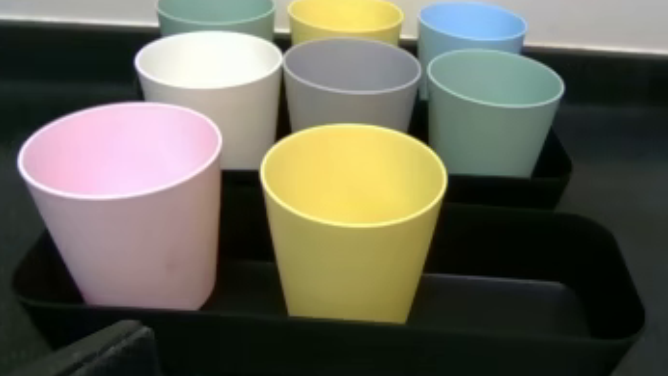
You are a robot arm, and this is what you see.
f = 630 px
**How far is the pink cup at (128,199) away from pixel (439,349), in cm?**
14 cm

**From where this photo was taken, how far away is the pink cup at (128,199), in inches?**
10 in

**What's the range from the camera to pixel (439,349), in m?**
0.27 m

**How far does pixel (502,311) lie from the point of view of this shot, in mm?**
322 mm

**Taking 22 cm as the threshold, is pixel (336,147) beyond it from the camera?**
yes

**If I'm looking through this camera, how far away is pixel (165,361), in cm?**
29 cm

